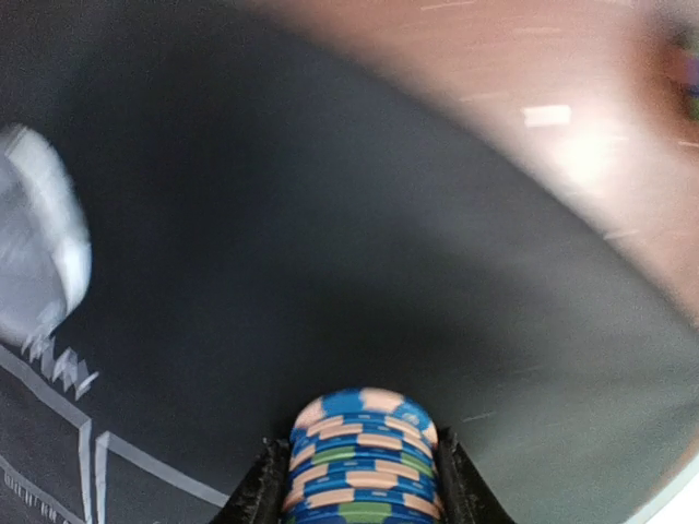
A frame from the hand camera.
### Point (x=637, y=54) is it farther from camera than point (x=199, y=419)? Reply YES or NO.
NO.

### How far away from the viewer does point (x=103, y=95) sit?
6.9 centimeters.

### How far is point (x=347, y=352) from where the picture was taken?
8.5 centimeters.

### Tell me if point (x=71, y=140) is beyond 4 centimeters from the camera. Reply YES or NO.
YES.

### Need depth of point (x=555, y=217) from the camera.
7.5 centimeters.

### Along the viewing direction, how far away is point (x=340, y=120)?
7.1 centimeters.

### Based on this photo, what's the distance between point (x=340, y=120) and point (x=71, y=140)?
7.2 centimeters.

